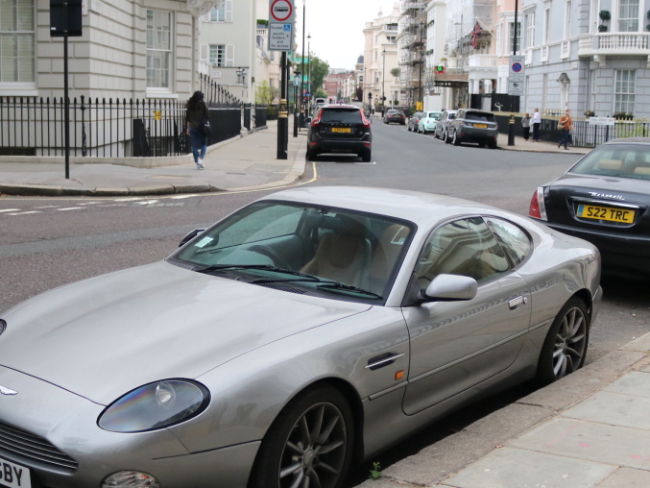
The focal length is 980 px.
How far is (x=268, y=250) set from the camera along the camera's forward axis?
17.4 feet

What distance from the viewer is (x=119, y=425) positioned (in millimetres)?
3686

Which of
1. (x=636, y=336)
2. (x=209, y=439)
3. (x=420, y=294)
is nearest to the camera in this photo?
(x=209, y=439)

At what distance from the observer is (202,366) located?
3.90 m

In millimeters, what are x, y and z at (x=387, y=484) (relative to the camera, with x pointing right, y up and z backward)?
(275, -1059, -4312)

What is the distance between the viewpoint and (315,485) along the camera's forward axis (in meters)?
4.23

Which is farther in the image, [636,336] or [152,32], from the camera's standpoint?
[152,32]

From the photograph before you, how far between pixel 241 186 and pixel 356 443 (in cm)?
1480

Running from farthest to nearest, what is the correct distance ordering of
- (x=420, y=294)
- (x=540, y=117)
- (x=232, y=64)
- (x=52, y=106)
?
(x=232, y=64)
(x=540, y=117)
(x=52, y=106)
(x=420, y=294)

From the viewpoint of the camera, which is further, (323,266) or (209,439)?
(323,266)

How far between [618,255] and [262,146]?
85.3 ft

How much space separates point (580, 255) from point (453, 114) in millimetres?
41908

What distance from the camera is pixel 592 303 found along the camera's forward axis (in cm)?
662

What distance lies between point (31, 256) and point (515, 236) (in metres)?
5.88

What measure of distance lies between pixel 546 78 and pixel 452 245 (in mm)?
50891

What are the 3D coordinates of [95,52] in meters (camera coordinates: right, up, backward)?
(-5.32, 4.44, -22.96)

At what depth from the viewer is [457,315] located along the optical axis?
5073 millimetres

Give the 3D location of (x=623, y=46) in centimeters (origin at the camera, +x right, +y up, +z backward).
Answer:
(1359, 897, -4469)

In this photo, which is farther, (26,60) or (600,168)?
(26,60)

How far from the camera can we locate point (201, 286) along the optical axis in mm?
4854

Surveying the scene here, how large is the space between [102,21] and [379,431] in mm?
20682

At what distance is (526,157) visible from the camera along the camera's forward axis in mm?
35822

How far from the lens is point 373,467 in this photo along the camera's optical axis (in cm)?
464
